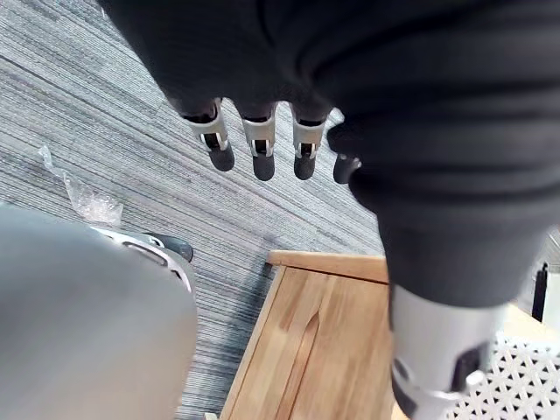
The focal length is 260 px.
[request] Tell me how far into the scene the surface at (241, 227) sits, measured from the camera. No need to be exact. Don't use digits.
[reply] sixty centimetres
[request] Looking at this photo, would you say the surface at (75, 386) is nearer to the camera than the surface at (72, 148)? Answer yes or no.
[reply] yes
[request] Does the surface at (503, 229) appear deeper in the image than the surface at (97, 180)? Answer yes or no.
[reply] no
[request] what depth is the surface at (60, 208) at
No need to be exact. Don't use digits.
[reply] forty-six centimetres
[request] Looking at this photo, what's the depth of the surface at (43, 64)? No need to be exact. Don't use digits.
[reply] forty-five centimetres
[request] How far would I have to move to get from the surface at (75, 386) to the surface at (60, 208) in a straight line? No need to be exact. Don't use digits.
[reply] forty-nine centimetres
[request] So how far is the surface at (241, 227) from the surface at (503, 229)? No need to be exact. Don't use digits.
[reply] fifty-seven centimetres
